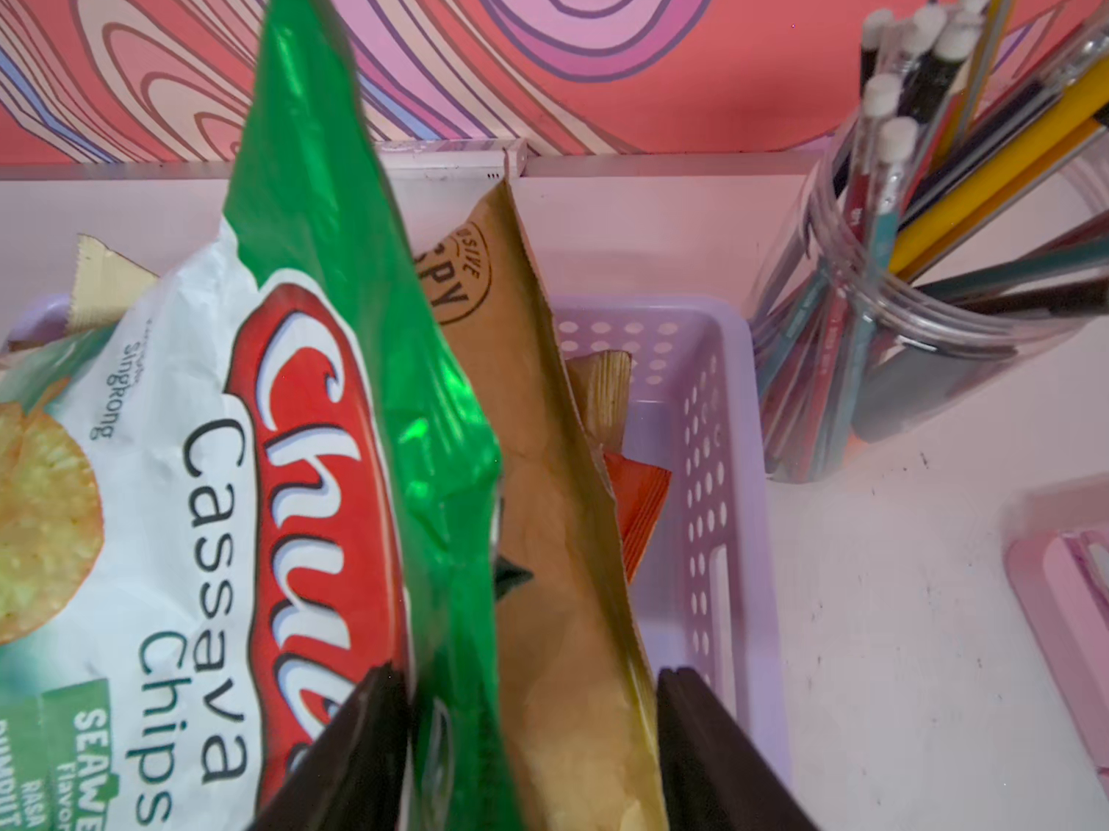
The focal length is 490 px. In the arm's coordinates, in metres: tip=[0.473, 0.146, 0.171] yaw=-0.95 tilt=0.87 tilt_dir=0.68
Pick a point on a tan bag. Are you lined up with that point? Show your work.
Tan bag: at (545, 473)
Going straight down, the gripper lands at: (557, 680)
Gap right in the picture ≈ -0.002 m
Gap up in the picture ≈ 0.053 m
Picture right, in the arm's axes = (cos(yaw), sin(yaw)) = (cos(-0.95), sin(-0.95)) = (0.582, -0.813)
Picture up, in the arm's axes = (-sin(yaw), cos(yaw)) = (0.813, 0.582)
Move = gap right * picture right + gap up * picture up = -0.002 * (0.582, -0.813) + 0.053 * (0.813, 0.582) = (0.042, 0.032) m
Target = tip + move = (0.473, 0.146) + (0.042, 0.032) = (0.515, 0.178) m
Distance to move = sqrt(0.042^2 + 0.032^2) = 0.053 m
Lined up (within 0.02 m)? 0.053 >= 0.02, so no
